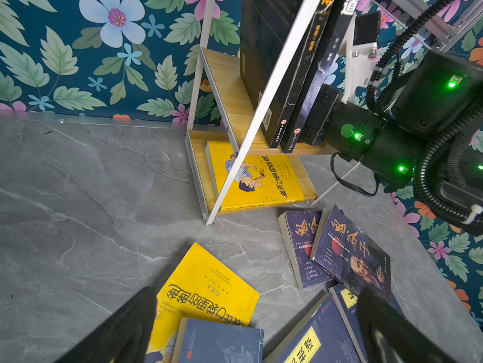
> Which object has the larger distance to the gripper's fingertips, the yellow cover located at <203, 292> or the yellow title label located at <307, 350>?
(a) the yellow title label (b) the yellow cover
(a) the yellow title label
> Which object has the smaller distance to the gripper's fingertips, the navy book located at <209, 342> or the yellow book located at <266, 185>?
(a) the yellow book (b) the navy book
(b) the navy book
